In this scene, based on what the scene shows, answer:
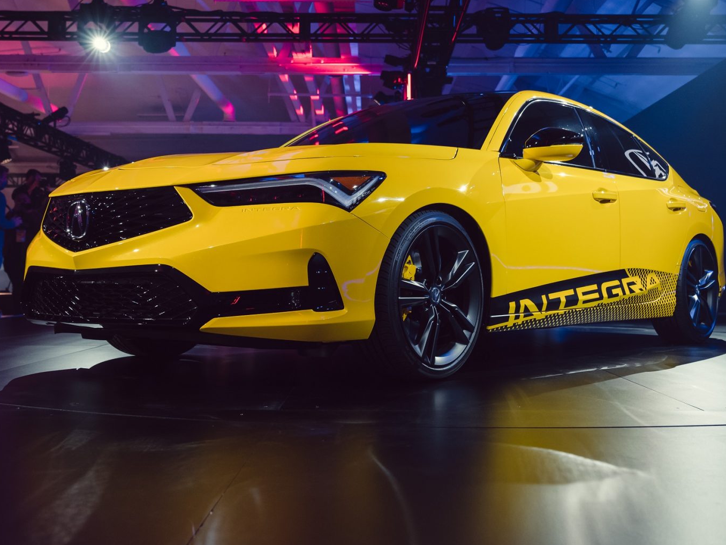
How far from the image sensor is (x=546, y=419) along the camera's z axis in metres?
2.73

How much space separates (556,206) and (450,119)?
69 cm

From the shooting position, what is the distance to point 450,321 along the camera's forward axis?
3.59 m

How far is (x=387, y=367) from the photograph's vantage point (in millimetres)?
3318

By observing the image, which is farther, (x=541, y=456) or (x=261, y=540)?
(x=541, y=456)

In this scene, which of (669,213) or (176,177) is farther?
(669,213)

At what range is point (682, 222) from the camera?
514 cm

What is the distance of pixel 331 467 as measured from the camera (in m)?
2.12

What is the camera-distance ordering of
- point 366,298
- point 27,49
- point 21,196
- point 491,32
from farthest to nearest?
point 27,49, point 491,32, point 21,196, point 366,298

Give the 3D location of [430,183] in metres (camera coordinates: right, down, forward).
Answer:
(0.28, -0.38, 3.37)

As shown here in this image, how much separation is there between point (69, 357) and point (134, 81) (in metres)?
23.4

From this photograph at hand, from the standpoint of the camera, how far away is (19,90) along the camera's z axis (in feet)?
85.0

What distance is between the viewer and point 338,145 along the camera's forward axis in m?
3.38

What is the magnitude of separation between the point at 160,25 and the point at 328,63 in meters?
4.15

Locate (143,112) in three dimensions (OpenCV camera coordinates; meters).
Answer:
(-7.68, -5.62, 28.19)

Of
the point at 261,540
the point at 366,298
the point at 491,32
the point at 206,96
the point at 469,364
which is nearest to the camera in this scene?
the point at 261,540

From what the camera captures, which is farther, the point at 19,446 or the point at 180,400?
the point at 180,400

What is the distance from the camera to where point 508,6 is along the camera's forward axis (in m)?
17.7

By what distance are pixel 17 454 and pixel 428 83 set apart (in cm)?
1439

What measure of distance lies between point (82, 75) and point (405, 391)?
70.4ft

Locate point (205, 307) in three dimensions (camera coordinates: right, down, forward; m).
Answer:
(-0.57, 0.12, 2.97)

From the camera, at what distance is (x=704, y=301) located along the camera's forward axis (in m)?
5.42

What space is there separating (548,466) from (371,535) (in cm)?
69
